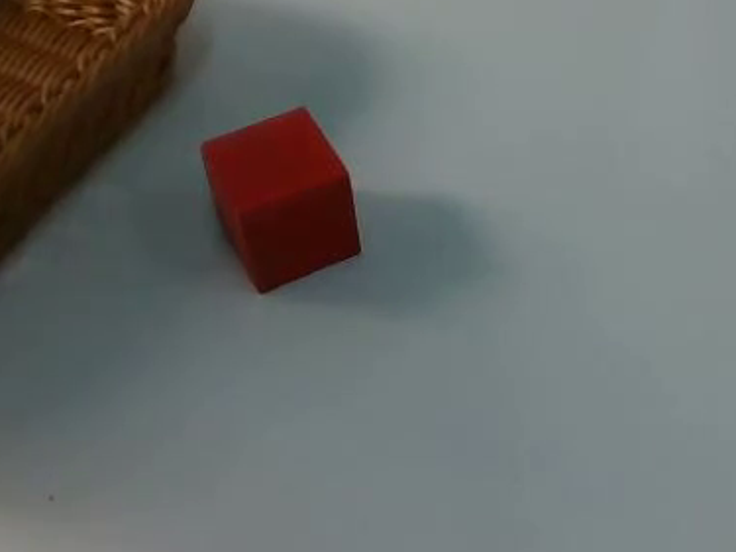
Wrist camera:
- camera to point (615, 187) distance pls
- Roughly 539 millimeters.
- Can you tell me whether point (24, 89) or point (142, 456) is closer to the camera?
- Point (142, 456).
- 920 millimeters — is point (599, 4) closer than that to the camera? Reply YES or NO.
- YES.
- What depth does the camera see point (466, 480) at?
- Roughly 443 millimeters.
